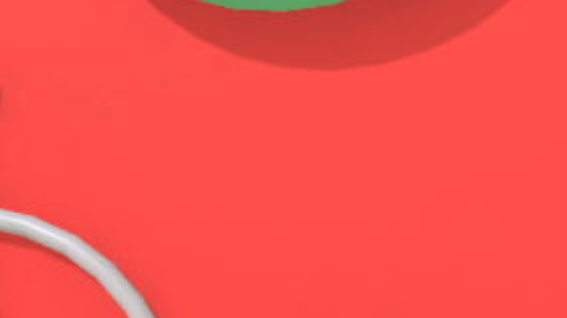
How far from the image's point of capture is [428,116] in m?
0.21

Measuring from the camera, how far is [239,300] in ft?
0.76

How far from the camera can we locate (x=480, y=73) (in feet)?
0.69

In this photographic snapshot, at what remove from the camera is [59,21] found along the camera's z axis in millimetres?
249

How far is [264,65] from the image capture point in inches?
9.04

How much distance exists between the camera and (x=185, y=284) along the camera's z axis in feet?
0.78

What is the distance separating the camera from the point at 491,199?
0.21 meters
